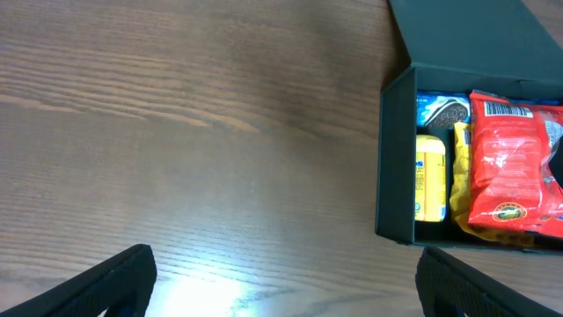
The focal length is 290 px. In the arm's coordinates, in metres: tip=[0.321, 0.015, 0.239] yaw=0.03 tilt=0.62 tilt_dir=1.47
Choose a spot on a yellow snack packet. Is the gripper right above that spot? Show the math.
Yellow snack packet: at (460, 196)
Where the gripper would land: (263, 220)
Gap right in the image ≈ 0.225 m
Gap up in the image ≈ 0.028 m
Image right, in the arm's axes = (cos(yaw), sin(yaw)) = (cos(0.03), sin(0.03)) = (1.000, 0.030)
Image up, in the arm's axes = (-sin(yaw), cos(yaw)) = (-0.030, 1.000)
Move = gap right × image right + gap up × image up = 0.225 × (1.000, 0.030) + 0.028 × (-0.030, 1.000) = (0.224, 0.035) m
Target = tip + move = (0.321, 0.015) + (0.224, 0.035) = (0.545, 0.050) m
Distance to move = √(0.224² + 0.035²) = 0.227 m
Lined up (within 0.02 m)? 0.227 ≥ 0.02, so no
